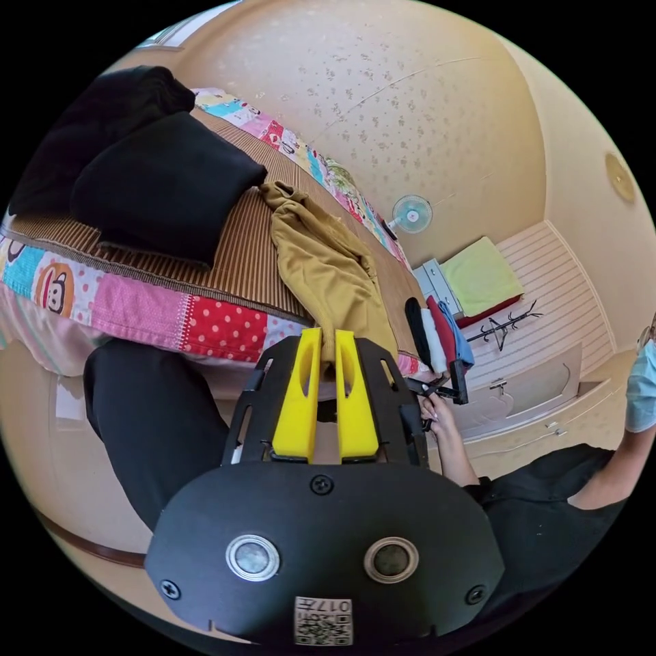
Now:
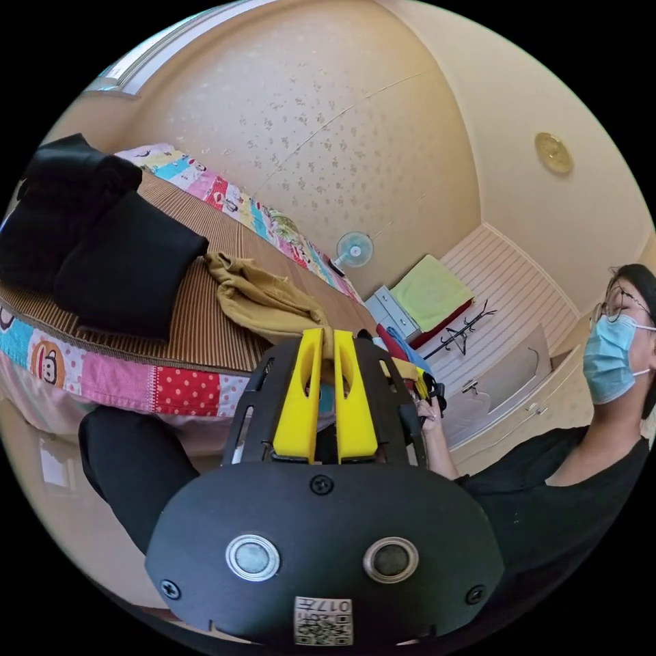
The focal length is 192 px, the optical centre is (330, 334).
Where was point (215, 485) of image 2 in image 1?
on the gripper
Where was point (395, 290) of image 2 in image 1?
[445, 265]
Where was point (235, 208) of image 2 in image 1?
[292, 151]
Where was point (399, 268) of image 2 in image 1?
[453, 244]
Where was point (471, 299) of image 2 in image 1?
[520, 295]
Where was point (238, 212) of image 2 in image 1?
[294, 155]
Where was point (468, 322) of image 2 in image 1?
[512, 318]
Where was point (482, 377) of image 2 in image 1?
[513, 378]
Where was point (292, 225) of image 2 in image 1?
[349, 177]
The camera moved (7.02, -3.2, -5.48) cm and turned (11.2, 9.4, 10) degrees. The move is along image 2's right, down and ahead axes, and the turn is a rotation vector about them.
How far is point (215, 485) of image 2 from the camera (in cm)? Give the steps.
In image 1: it moves with the camera, so can't triangulate
Depth by eye ≈ 4.2 cm
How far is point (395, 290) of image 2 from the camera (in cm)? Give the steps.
In image 1: (445, 265)
Lens distortion: too large to triangulate
Depth by eye ≈ 295.7 cm
